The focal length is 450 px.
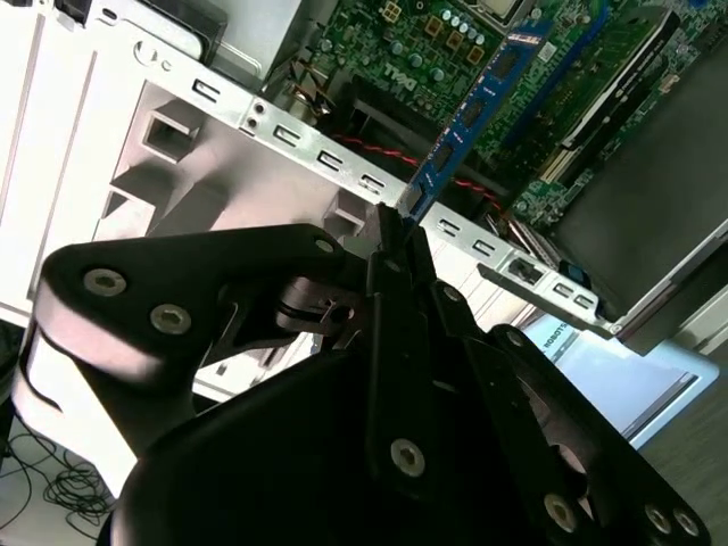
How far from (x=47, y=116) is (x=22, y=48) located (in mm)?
49

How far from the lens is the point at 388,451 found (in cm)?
6.5

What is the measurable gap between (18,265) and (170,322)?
45.9 centimetres

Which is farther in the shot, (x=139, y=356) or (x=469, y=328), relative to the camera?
(x=469, y=328)

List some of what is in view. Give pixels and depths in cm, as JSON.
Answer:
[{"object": "green motherboard", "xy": [456, 46], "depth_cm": 31.6}, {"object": "stick", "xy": [472, 113], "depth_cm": 14.3}]

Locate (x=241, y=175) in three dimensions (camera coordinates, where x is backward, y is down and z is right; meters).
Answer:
(-0.376, -0.079, -0.101)

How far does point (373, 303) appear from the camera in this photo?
3.89 inches

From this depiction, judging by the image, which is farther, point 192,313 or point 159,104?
point 159,104

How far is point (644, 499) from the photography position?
0.083 metres

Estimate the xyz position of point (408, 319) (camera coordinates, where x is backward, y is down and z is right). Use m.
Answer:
(-0.096, 0.010, 0.010)

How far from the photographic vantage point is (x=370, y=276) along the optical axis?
0.377 feet

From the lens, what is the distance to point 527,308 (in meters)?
0.455

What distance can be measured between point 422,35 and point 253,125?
0.600 ft

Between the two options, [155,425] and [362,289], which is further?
[362,289]

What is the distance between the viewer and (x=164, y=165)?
37.2cm

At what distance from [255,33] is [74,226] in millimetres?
308

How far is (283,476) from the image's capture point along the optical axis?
61 mm

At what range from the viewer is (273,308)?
0.108 m
